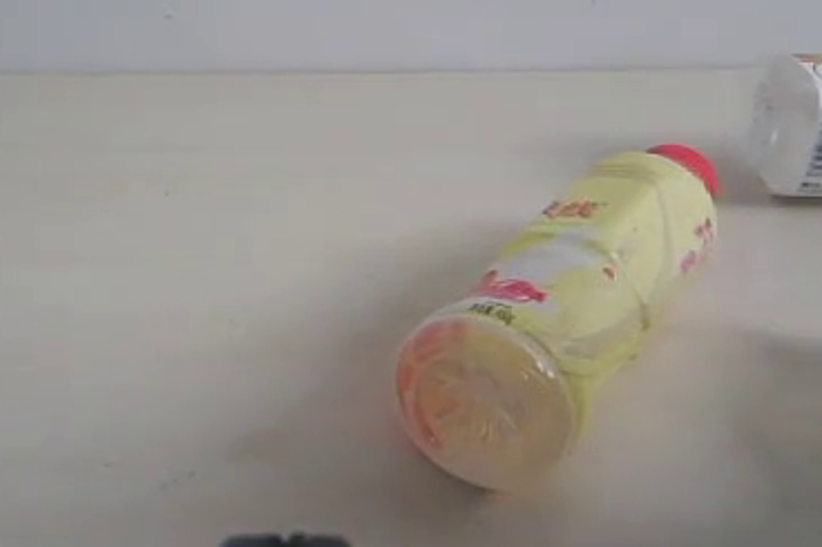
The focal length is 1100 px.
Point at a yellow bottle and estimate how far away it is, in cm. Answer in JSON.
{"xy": [503, 369], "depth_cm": 32.5}
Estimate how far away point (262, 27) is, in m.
0.651
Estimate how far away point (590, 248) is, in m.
0.374
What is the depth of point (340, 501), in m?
0.367
